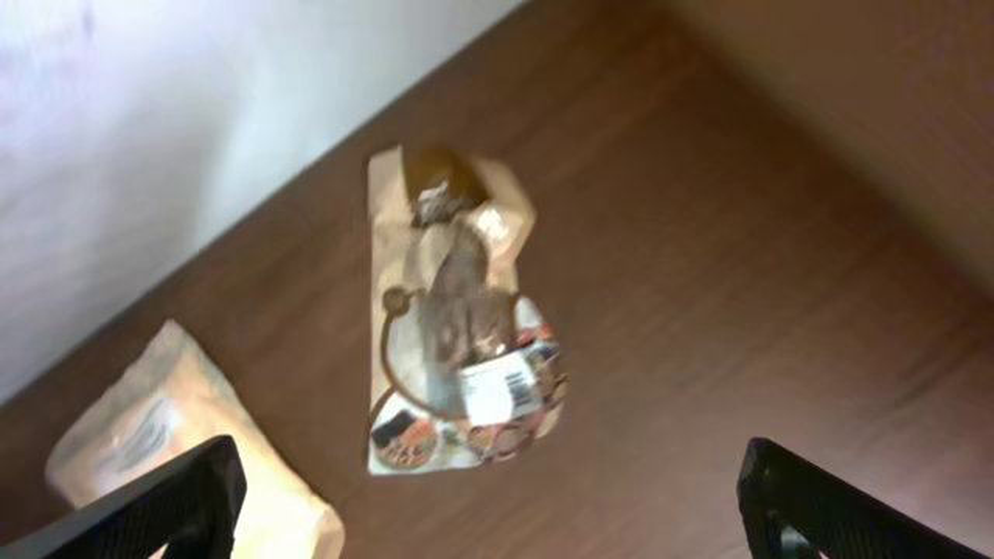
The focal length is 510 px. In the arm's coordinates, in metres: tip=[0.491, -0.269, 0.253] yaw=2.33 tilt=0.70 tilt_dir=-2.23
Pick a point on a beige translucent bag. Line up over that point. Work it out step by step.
Beige translucent bag: at (171, 404)
Going straight down, the gripper lands at: (541, 428)
Error right in the picture ≈ -0.270 m
Error up in the picture ≈ 0.012 m
Picture right, in the arm's axes = (cos(yaw), sin(yaw)) = (cos(2.33), sin(2.33)) = (-0.688, 0.725)
Picture up, in the arm's axes = (-sin(yaw), cos(yaw)) = (-0.725, -0.688)
Move = error right × picture right + error up × picture up = -0.270 × (-0.688, 0.725) + 0.012 × (-0.725, -0.688) = (0.177, -0.204) m
New position = tip + move = (0.491, -0.269) + (0.177, -0.204) = (0.668, -0.473) m
Length of the move = √(0.177² + (-0.204)²) = 0.270 m
Lined up before moving (within 0.02 m)? 0.270 ≥ 0.02, so no
